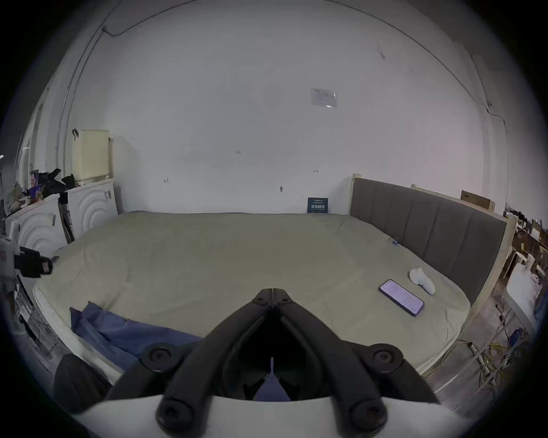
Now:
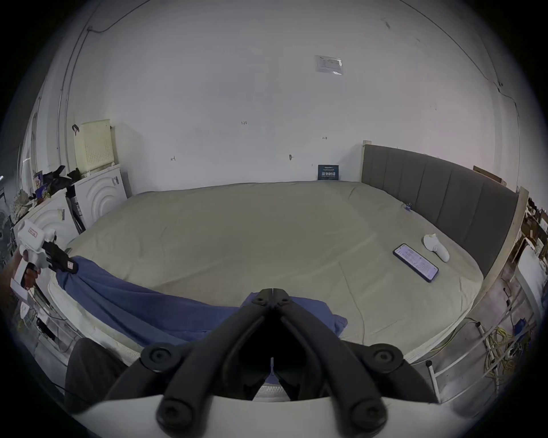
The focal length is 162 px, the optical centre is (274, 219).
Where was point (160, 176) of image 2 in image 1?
[152, 197]
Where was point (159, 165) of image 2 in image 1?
[152, 185]
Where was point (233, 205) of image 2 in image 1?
[222, 235]
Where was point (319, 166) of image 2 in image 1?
[309, 199]
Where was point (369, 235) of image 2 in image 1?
[356, 271]
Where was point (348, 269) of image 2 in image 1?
[333, 307]
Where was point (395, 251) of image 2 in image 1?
[380, 287]
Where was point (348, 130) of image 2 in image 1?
[338, 164]
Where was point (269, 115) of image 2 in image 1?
[263, 146]
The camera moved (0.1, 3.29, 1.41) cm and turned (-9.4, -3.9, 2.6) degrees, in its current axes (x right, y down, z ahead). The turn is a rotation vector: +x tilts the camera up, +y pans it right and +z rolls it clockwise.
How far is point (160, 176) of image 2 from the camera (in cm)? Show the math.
Same point in image 1: (152, 197)
Lens distortion: too large to triangulate
Estimated depth ≈ 119.9 cm
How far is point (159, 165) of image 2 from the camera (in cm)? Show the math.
Same point in image 1: (152, 185)
Lens distortion: too large to triangulate
Estimated depth ≈ 115.2 cm
